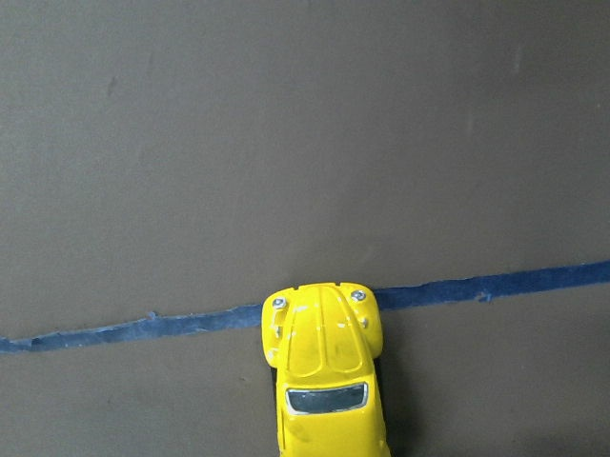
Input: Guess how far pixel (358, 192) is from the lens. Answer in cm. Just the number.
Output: 19.2
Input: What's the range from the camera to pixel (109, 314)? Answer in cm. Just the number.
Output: 19.7
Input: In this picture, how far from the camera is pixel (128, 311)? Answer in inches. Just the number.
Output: 7.7
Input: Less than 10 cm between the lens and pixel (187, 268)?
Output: nope
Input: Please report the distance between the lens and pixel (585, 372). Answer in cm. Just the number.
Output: 19.1
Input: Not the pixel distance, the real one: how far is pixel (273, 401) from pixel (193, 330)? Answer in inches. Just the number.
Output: 1.8
